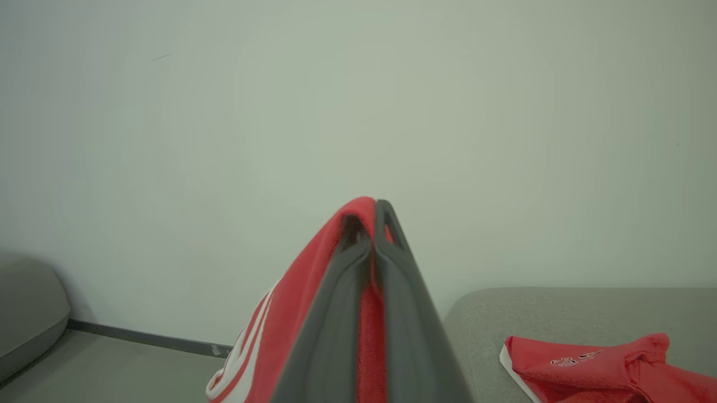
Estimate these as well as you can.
The z-distance from the camera to the sofa at <560, 313> is 16.2 in.
The depth at the point at <601, 268> is 19.1 in.
The segment joining the point at <144, 22> and the sofa at <560, 313> has a length of 36.6 in.
From the camera's viewpoint, the closer of the point at <195, 376> and the point at <144, 22> is the point at <144, 22>.
Seen from the camera, of the point at <102, 76> and the point at <561, 272> the further one is the point at <102, 76>.
The camera sees the point at <307, 130> at a depth of 21.7 in.
The depth of the point at <195, 186> is 26.3 in.
